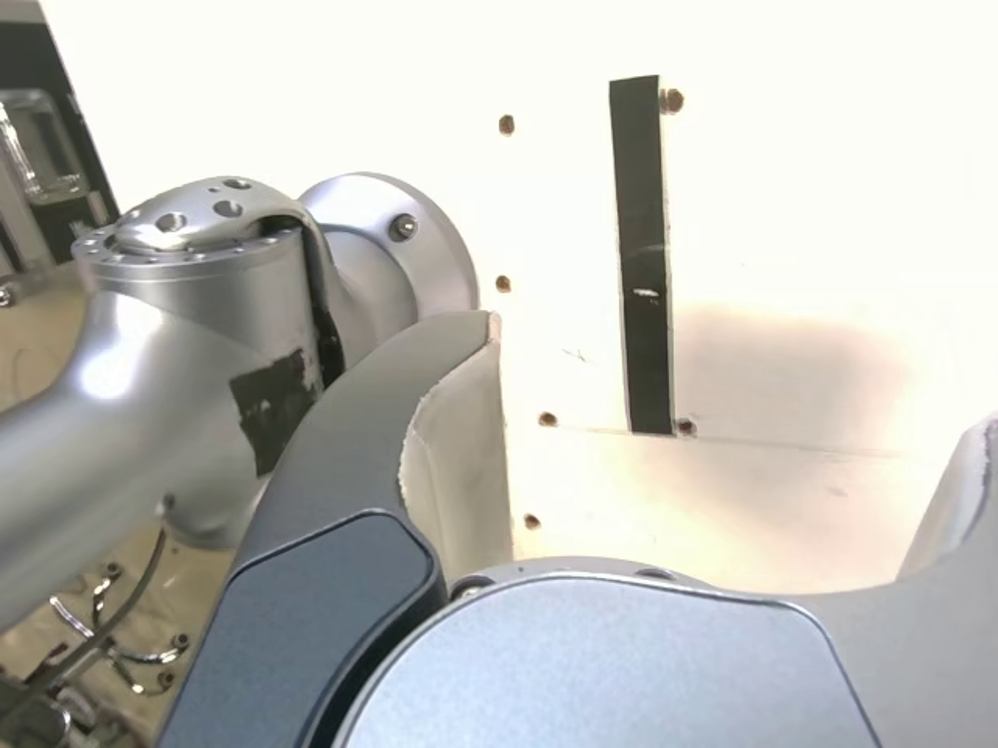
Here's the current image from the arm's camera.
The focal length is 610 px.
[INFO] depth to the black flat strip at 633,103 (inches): 9
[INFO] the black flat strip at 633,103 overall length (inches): 6
